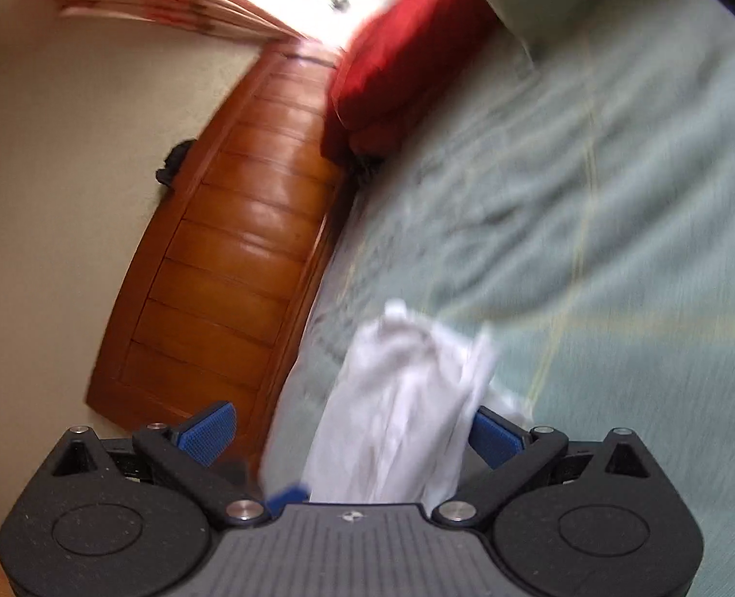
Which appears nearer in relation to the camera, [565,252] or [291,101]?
[565,252]

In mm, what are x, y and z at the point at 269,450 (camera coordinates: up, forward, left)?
(-335, 728, 216)

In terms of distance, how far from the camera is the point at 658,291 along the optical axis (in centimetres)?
11.4

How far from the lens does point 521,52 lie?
0.993ft

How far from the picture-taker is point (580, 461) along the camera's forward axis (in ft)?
0.24

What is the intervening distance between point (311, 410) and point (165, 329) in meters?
0.59

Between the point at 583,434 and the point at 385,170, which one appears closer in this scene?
the point at 583,434

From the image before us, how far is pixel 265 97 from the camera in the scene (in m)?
1.08

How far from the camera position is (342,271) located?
0.77 m

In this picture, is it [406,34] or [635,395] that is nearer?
[635,395]

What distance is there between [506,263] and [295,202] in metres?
0.89

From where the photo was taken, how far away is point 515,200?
0.25m

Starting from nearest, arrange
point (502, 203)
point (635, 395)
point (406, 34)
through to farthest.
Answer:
point (635, 395), point (502, 203), point (406, 34)

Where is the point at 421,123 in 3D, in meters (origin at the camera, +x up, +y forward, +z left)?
(0.343, 0.639, -0.107)

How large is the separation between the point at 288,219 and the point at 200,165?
1.146ft

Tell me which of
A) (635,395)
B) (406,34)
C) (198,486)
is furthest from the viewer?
(406,34)

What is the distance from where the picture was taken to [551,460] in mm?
72

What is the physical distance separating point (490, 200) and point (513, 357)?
0.15 m

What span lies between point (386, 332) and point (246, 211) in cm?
81.4

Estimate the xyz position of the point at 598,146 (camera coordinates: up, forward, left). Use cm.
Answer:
(9.7, 17.6, -14.4)

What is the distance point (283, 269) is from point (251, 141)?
0.45 metres

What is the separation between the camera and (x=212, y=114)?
107.8 cm

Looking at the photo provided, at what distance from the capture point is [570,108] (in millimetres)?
213
